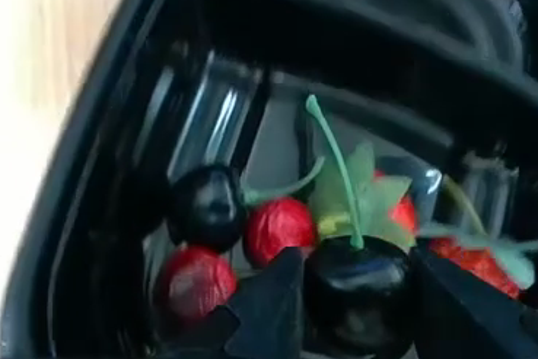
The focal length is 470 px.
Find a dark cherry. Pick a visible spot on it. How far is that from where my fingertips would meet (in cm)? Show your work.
Where the fingertips would meet: at (345, 269), depth ~ 11.0 cm
Dark cherry: at (357, 279), depth ~ 9.8 cm
Forward = object depth - fingertip depth = 9.8 - 11.0 = -1.2 cm
Right of the fingertips ~ 0.2 cm
Down from the fingertips ~ 0.0 cm
Total distance = sqrt(forward**2 + right**2 + down**2) = sqrt((-1.2)**2 + 0.2**2 + 0.0**2) = 1.2 cm
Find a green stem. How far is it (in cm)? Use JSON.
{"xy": [254, 196], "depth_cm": 16.1}
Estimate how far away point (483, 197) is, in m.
0.18
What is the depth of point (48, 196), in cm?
10.1
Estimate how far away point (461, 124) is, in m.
0.18
